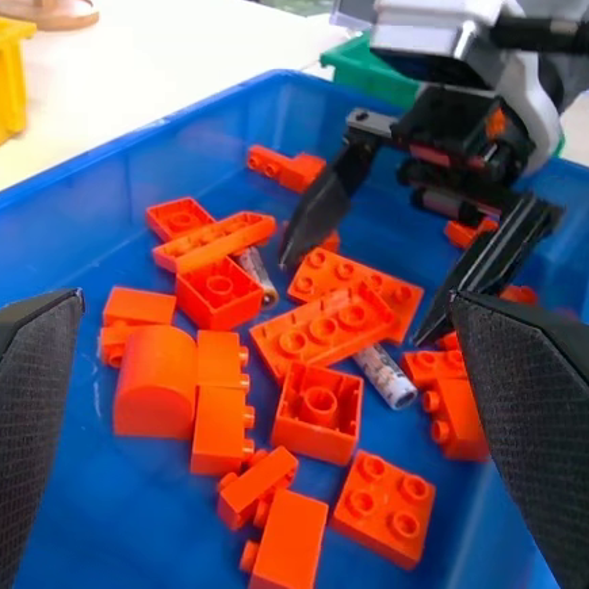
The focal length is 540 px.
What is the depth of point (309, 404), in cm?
20.0
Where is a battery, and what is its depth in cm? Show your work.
Location: (382, 371)
Endpoints: (364, 349), (409, 404)
Apparent size = √((409 − 364)² + (404 − 349)²) = 71 px
Actual size ≈ 2.9 cm
Distance = focal length × actual size ÷ apparent size = 540 × 2.9 ÷ 71 = 22.1 cm
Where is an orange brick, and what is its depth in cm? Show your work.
Location: (382, 511)
Endpoints: (368, 547), (405, 472)
Apparent size = √((405 − 368)² + (547 − 472)²) = 84 px
Actual size ≈ 3.0 cm
Distance = focal length × actual size ÷ apparent size = 540 × 3.0 ÷ 84 = 19.3 cm
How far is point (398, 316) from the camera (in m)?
0.252
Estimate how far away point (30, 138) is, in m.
0.389
